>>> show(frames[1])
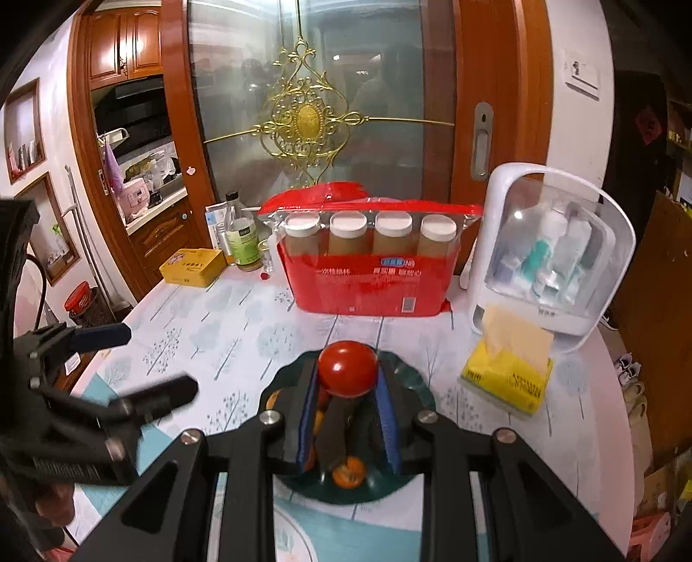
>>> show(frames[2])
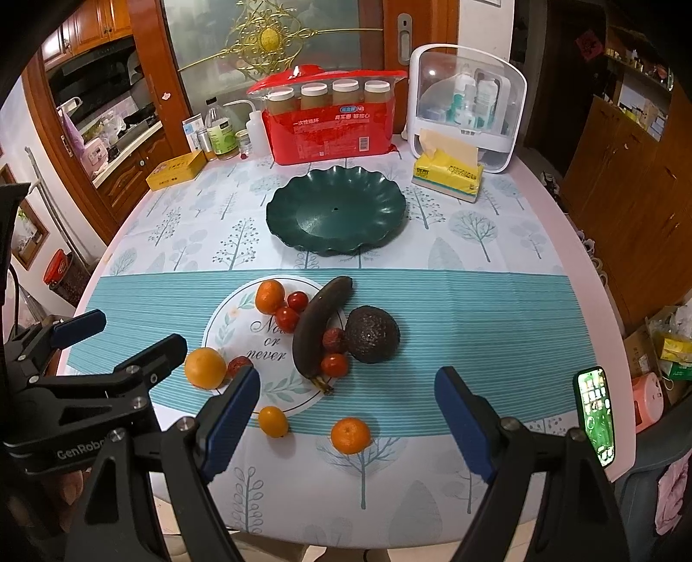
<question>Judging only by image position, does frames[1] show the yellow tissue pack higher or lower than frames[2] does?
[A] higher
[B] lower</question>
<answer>[B] lower</answer>
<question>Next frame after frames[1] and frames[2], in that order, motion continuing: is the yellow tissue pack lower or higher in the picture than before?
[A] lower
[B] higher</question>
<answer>[B] higher</answer>
